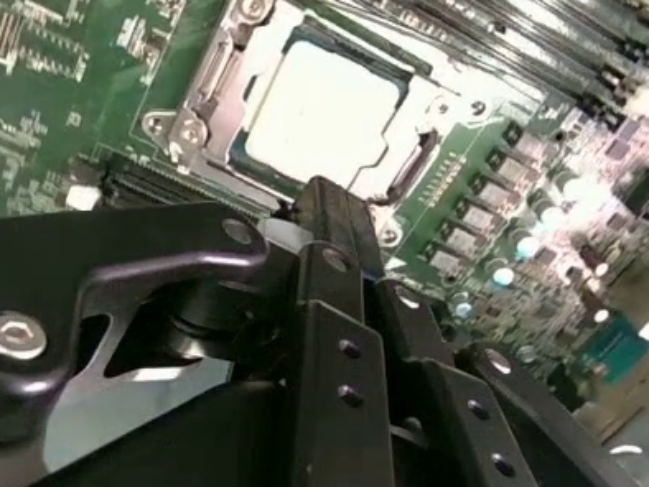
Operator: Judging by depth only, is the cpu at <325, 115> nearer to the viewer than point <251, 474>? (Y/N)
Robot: N.
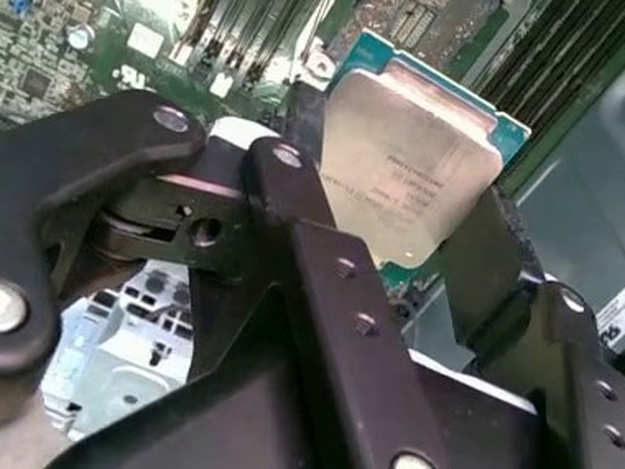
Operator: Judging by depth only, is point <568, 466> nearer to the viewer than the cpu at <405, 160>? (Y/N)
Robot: Y.
